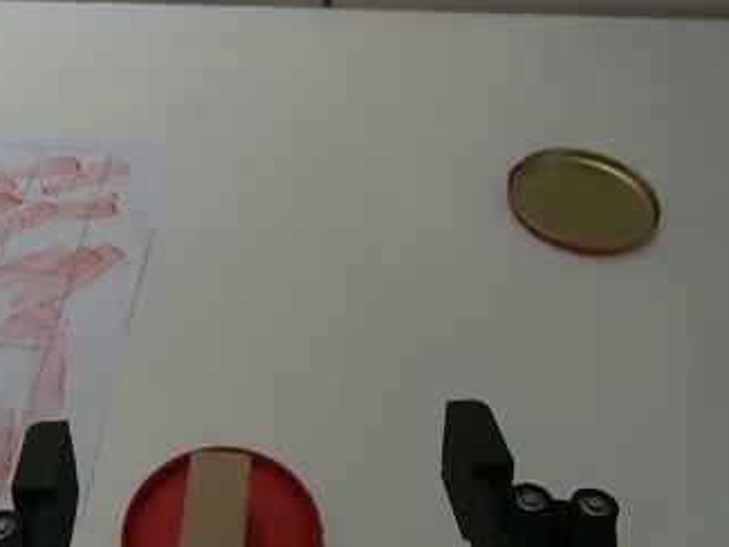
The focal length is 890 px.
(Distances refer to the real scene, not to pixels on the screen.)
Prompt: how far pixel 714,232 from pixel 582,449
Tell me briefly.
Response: approx 0.138 meters

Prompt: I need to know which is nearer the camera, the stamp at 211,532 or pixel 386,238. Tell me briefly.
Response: The nearer one is the stamp at 211,532.

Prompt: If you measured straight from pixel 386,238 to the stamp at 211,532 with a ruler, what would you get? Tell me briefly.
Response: ~0.172 meters

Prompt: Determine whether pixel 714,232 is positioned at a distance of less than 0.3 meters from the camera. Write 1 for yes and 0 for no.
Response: 0

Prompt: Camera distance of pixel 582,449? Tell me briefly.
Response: Looks like 0.331 meters.

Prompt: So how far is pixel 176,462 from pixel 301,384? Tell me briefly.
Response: Straight line: 0.060 meters.

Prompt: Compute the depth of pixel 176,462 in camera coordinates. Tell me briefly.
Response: The camera is 0.292 meters from pixel 176,462.

